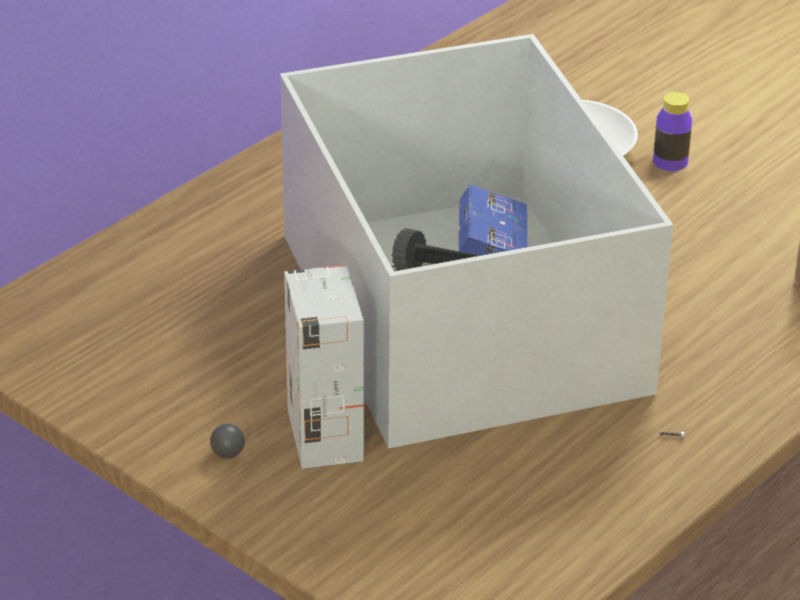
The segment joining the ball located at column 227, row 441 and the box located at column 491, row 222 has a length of 1.4ft.
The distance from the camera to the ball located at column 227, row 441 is 7.5ft.
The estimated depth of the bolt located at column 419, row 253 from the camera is 8.1ft.
